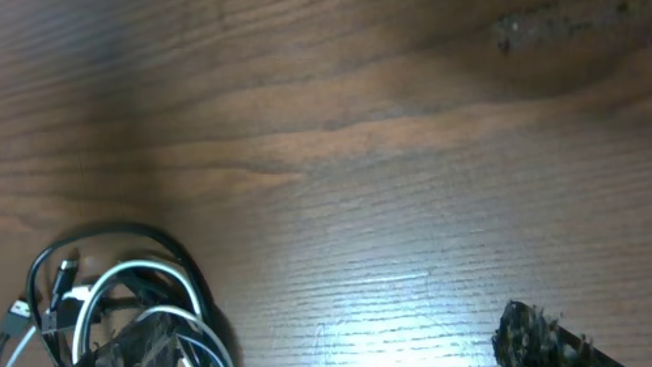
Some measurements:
The 3D distance between the surface at <284, 350> and the surface at <293, 70> comes to 0.148 meters.
Measured in 3D, the distance from the surface at <529, 138> to the surface at <563, 309> is 0.077 meters.
In camera coordinates, the surface at <293, 70> has a depth of 0.215 meters.
